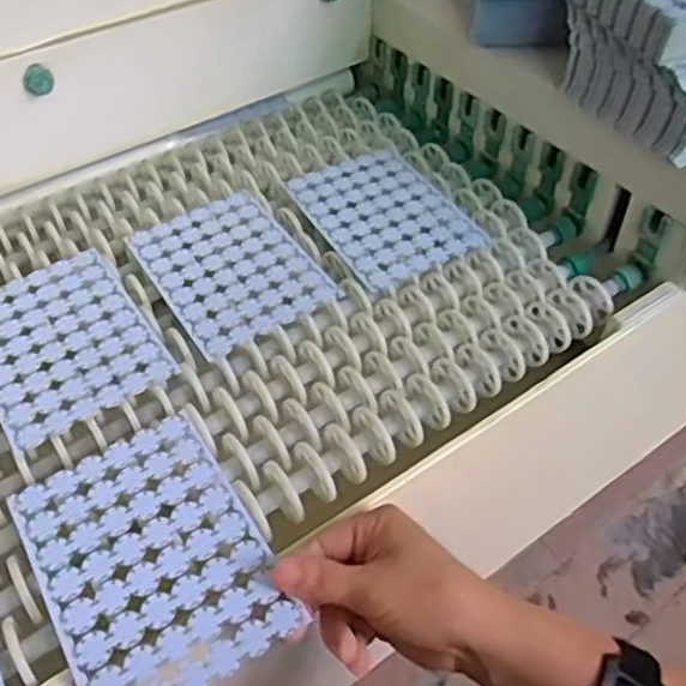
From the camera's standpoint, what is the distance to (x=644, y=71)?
515 millimetres

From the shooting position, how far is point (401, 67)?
0.754 m

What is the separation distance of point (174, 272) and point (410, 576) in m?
0.300

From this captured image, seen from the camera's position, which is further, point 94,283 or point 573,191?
point 573,191

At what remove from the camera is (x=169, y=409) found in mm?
514

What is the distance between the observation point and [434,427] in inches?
21.18

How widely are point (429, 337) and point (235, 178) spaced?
25.6cm

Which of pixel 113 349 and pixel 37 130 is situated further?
pixel 37 130

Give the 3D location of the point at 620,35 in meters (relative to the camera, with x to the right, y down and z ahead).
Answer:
(0.198, -0.220, 0.518)

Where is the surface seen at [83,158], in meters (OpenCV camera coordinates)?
(-0.244, -0.174, 0.683)

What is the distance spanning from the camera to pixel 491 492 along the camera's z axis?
2.984ft

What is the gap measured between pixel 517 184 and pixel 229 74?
0.297 metres

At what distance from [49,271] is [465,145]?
407 mm

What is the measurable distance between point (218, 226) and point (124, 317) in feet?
0.395

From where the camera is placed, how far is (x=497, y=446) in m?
0.904

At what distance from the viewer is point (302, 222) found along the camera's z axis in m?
0.638

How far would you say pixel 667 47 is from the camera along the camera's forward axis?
0.483 m

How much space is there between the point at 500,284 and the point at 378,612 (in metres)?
0.284

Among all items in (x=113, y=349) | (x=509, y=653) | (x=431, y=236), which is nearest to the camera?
(x=509, y=653)

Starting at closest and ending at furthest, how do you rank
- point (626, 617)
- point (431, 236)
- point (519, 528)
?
point (431, 236) → point (519, 528) → point (626, 617)

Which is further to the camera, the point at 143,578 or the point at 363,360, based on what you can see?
the point at 363,360

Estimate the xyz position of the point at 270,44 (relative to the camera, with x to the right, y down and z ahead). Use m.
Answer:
(-0.071, -0.293, 0.706)

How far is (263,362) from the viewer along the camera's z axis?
54.3 cm
